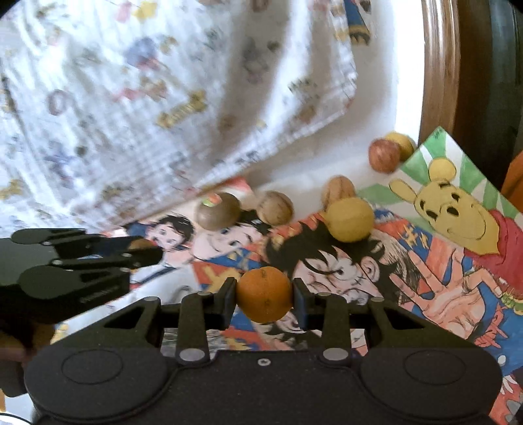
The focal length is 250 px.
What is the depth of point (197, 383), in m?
0.046
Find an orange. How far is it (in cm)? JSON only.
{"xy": [264, 294], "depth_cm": 11.6}
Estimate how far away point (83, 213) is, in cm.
28.7
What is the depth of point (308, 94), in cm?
32.1
